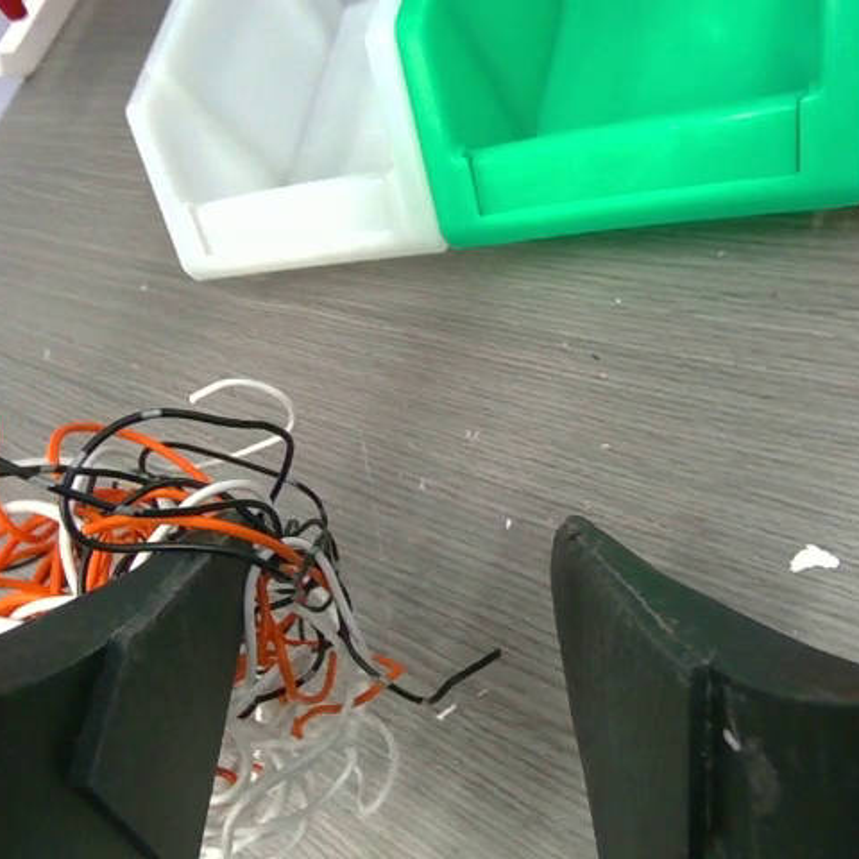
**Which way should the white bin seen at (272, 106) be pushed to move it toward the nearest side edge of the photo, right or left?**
left

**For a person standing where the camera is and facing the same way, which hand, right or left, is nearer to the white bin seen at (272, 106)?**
left

